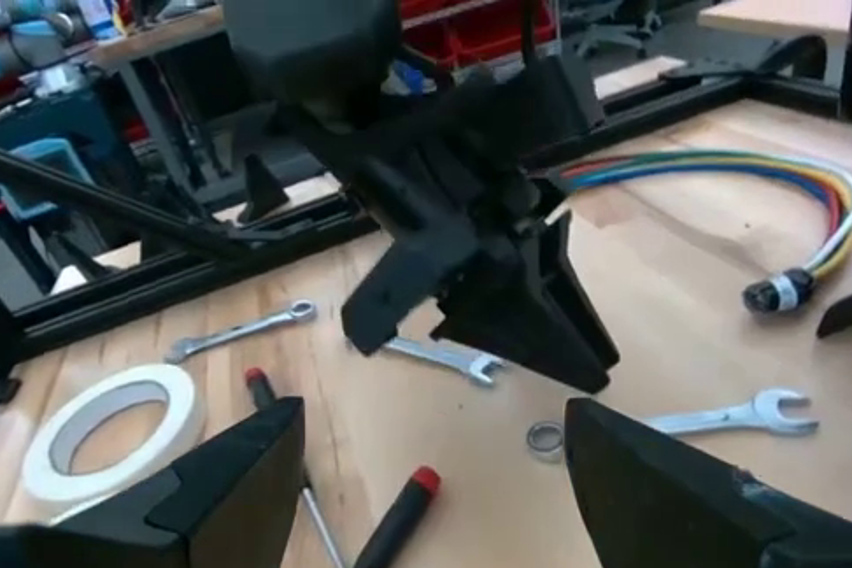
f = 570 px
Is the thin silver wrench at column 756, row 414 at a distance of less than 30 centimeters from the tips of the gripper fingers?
yes
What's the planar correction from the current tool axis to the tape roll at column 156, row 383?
It's 16.8 centimeters left and 12.4 centimeters down.
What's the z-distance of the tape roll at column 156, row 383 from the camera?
Its depth is about 39.2 centimeters.
